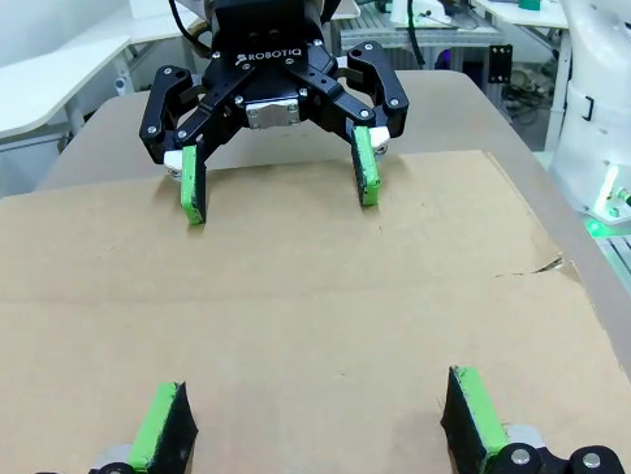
Seen from the camera, which is farther off, the spot at pixel (396, 130) or the spot at pixel (439, 390)? Answer in a sentence. Of the spot at pixel (396, 130) and the spot at pixel (439, 390), the one sitting further away is the spot at pixel (396, 130).
Less than 16cm between the lens and the spot at pixel (237, 181)? no
Can you estimate how far the spot at pixel (381, 370) is from the spot at pixel (500, 78)? Report lengths in cm. Answer in a sentence. Going straight from the spot at pixel (500, 78) to the spot at pixel (381, 370) covers 168.0cm.
Work out how far the spot at pixel (488, 367) is from the spot at pixel (396, 130). Report lengths in cm. Answer in a sentence. The segment joining the spot at pixel (488, 367) and the spot at pixel (396, 130) has a length of 15.3cm.
Which has the larger distance to the camera, the spot at pixel (48, 27) or the spot at pixel (381, 370)? Answer in a sentence. Of the spot at pixel (48, 27) and the spot at pixel (381, 370), the more remote from the camera is the spot at pixel (48, 27).
Not the pixel distance, the real one: how far is the spot at pixel (48, 27) from the spot at pixel (439, 390)? Report lengths in cm. Answer in a sentence. The Euclidean distance from the spot at pixel (48, 27) to the spot at pixel (439, 390) measures 230.8cm.
